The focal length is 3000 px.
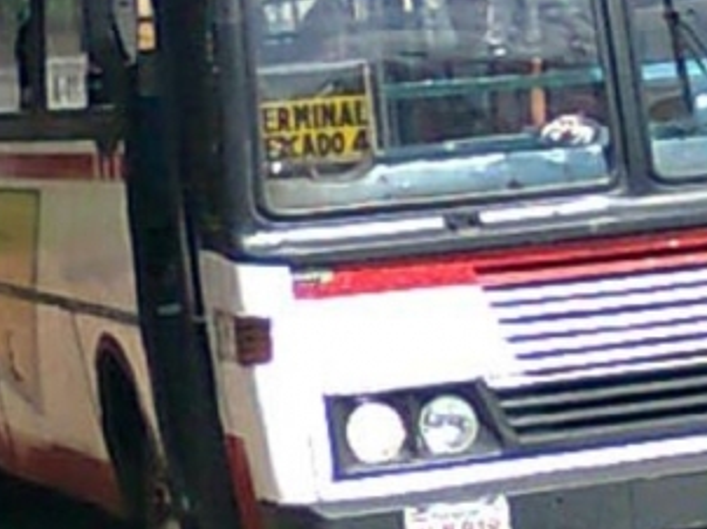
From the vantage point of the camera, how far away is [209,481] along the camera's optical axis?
9162 mm

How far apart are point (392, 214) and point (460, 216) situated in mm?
192

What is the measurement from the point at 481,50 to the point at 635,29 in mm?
460

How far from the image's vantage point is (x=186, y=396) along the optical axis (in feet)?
31.0

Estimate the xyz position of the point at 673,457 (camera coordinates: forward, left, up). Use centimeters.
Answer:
(858, -91, -55)

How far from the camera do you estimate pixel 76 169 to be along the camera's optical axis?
34.8 ft

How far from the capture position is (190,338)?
9.16 meters

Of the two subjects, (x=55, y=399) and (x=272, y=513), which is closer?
(x=272, y=513)

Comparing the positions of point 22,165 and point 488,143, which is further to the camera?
point 22,165

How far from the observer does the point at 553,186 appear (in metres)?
8.58

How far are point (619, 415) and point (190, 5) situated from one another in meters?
1.72

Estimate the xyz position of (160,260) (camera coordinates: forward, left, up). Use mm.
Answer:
(9640, 617, 12)

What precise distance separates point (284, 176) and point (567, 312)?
89 cm

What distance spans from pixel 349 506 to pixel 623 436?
0.82 m

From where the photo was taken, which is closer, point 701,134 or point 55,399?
point 701,134

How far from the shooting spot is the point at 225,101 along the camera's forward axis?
335 inches

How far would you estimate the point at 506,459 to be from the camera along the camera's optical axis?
8.48 m

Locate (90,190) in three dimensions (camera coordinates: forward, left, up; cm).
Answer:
(1044, 91, 26)

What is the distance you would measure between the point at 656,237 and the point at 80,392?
10.4 ft

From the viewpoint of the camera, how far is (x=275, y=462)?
27.7 ft

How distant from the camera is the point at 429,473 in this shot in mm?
8457
